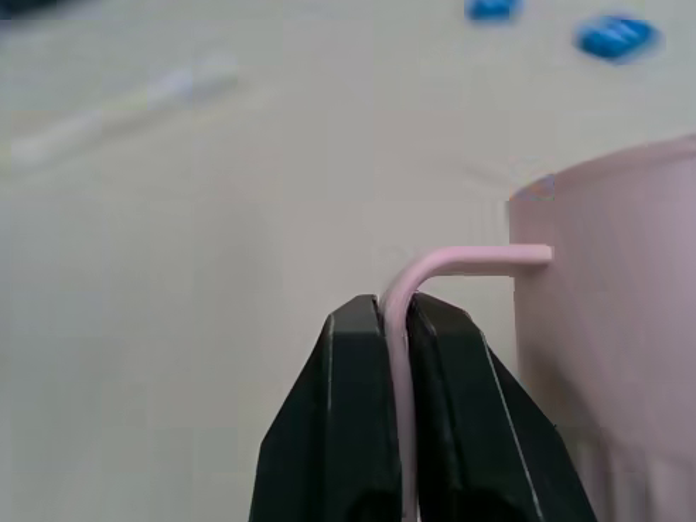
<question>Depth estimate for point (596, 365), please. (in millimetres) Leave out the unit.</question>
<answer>80</answer>
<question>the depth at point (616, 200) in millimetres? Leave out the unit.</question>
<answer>80</answer>
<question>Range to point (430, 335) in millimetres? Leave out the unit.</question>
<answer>74</answer>
